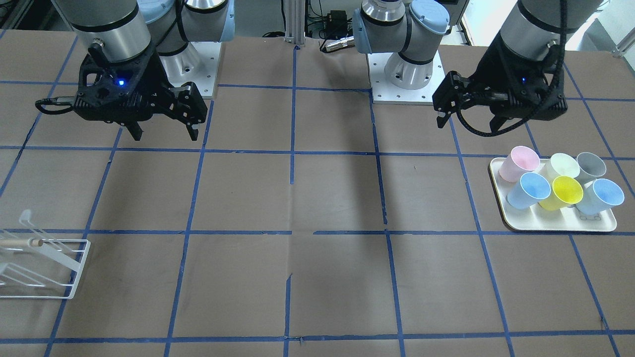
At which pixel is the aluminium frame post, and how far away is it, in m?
(295, 18), 1.108 m
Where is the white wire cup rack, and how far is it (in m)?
(32, 265), 0.776 m
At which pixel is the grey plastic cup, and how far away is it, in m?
(591, 167), 0.928 m
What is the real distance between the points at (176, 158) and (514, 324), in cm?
92.2
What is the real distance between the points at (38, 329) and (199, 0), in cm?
83.0
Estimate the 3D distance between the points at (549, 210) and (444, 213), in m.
0.28
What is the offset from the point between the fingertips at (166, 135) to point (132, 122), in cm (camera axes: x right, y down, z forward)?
-4.3, -1.7, -2.6
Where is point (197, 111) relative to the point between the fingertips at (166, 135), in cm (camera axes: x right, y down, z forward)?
7.1, -2.6, -6.2
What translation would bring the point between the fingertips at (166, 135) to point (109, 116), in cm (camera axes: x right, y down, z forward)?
0.3, 0.0, -16.2
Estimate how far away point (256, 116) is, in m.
1.03
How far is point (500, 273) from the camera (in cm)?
82.8
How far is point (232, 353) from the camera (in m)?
0.71
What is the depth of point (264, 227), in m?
0.86
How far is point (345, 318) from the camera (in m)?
0.76
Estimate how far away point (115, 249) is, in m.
0.81
